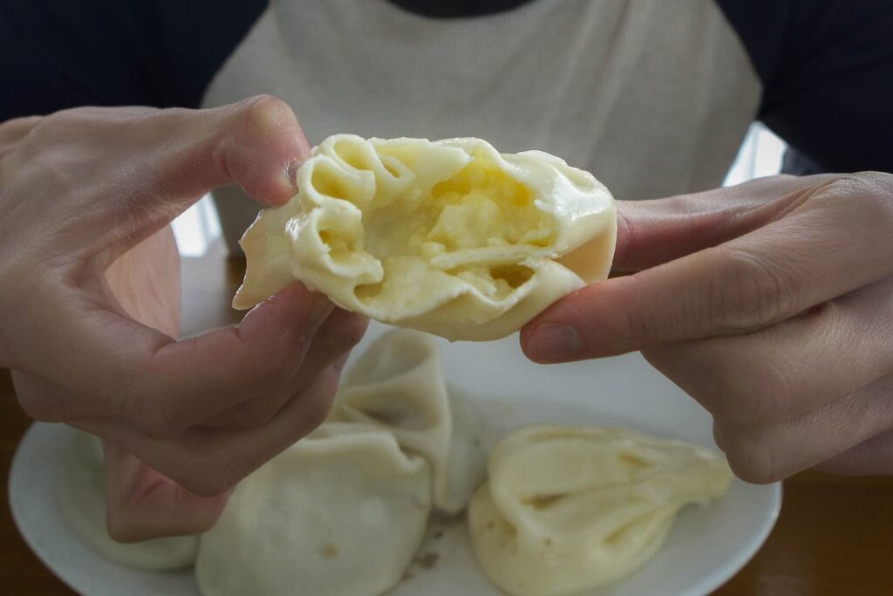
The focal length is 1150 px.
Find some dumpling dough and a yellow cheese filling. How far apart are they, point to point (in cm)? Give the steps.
Dumpling dough: at (434, 234), depth ≈ 26.2 cm
Yellow cheese filling: at (439, 227), depth ≈ 26.2 cm
Gap in the image plane ≈ 0.2 cm
Depth gap = 26.2 − 26.2 = 0.0 cm
Distance = √(gap in the image plane² + depth gap²) = √(0.2² + 0.0²) = 0.2 cm
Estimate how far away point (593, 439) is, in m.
0.374
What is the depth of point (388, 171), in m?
0.256
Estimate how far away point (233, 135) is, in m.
0.279
